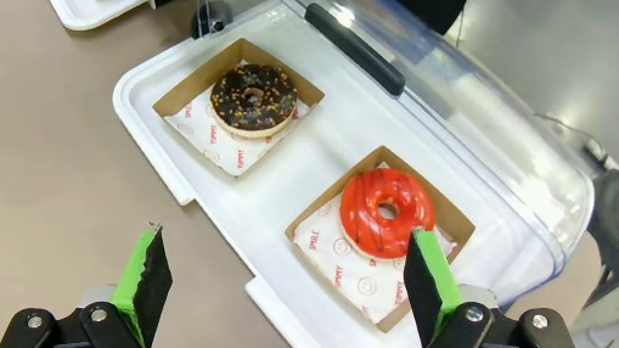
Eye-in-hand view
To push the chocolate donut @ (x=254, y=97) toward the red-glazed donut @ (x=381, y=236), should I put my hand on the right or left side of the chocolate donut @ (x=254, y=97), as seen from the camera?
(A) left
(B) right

A

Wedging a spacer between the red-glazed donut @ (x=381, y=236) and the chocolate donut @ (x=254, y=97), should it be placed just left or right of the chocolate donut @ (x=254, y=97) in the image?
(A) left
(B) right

B

